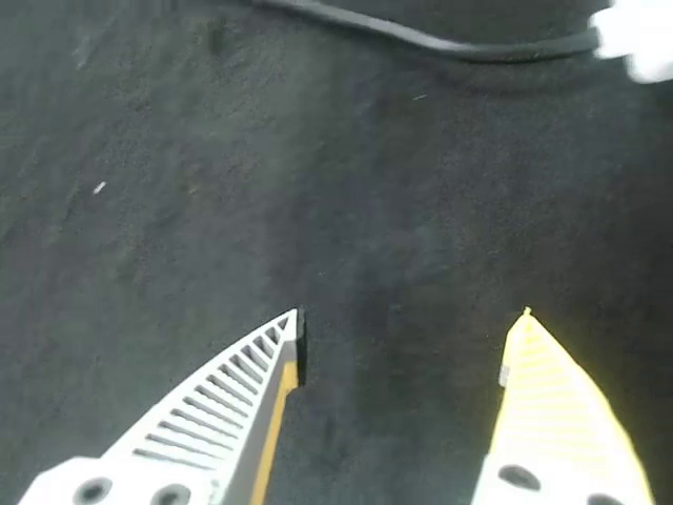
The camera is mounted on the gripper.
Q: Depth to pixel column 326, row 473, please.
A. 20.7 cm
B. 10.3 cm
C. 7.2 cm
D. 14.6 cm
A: D.
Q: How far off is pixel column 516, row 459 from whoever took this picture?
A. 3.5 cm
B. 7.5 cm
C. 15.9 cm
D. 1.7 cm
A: B.
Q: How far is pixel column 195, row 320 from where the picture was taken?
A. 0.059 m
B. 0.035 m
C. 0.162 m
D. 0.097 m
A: C.
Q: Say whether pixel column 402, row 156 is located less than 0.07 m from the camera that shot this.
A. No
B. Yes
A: A.
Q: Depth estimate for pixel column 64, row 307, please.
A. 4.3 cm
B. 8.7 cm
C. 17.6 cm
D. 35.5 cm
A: C.
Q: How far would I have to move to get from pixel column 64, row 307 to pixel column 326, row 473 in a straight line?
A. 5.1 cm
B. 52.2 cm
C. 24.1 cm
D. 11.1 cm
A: D.
